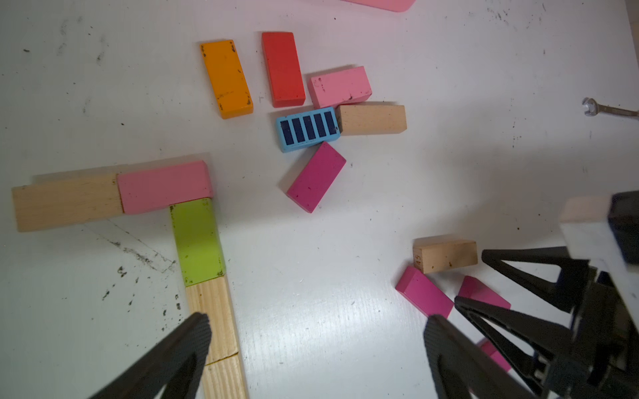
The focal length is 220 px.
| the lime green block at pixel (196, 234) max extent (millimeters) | 59 |
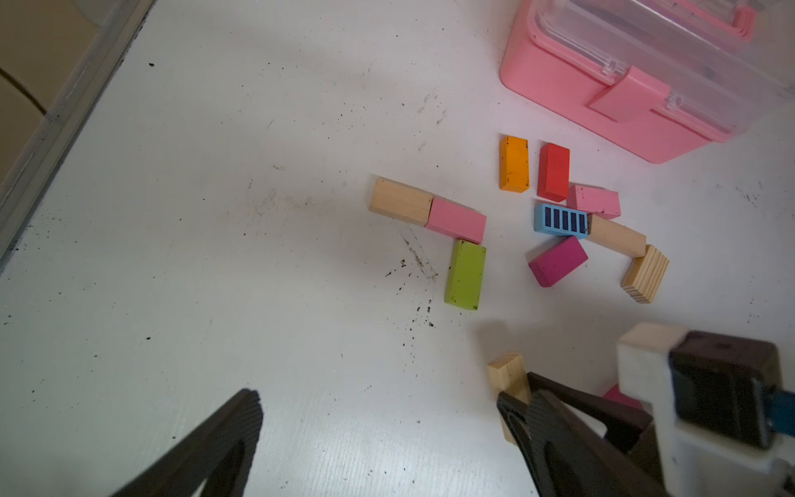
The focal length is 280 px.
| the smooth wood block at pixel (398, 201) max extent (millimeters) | 59 |
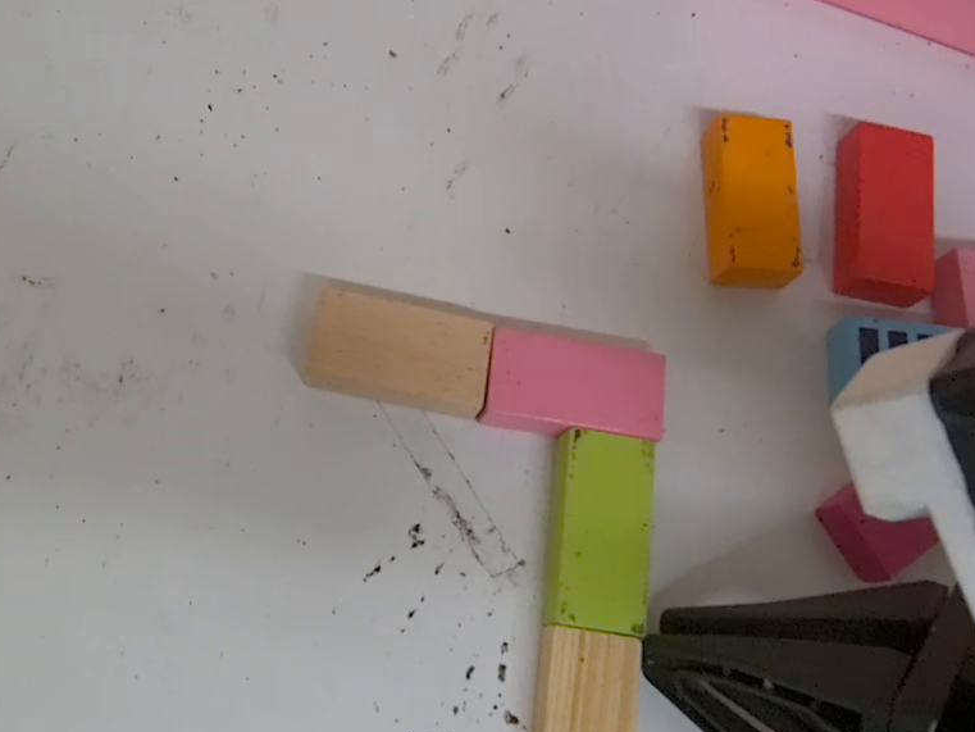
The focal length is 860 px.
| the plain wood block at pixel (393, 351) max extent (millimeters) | 59 |
